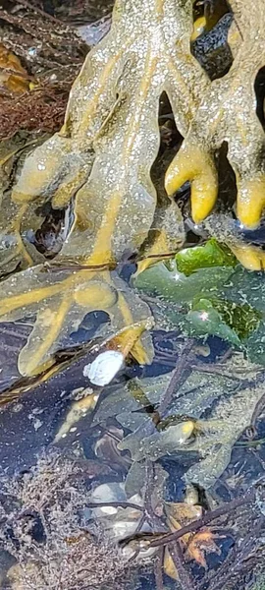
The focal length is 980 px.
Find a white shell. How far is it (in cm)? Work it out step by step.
Position in the image: (104, 368)
Edge pixels: (89, 380), (121, 353)
Size in the image = √((121 - 89)² + (380 - 353)²) = 42 px
Real size ≈ 1.4 cm
Distance from the camera = focal length × real size / size in the image = 980 × 1.4 / 42 = 32.7 cm
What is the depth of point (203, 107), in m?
0.343
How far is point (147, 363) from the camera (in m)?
0.335
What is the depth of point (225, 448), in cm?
32.3
